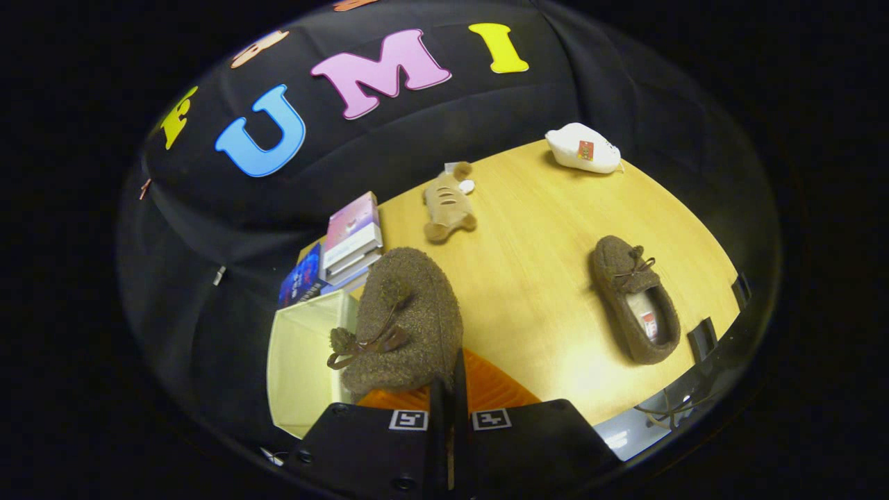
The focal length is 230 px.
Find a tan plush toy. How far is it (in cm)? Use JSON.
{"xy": [448, 201], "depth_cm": 49.6}
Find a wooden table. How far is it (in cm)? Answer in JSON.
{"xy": [535, 264], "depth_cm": 38.9}
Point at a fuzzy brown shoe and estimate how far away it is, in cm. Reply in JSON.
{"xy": [406, 319], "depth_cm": 12.4}
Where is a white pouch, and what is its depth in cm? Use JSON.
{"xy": [582, 148], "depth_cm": 38.6}
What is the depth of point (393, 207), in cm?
70.2
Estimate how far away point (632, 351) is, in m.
0.20
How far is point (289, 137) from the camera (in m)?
0.46
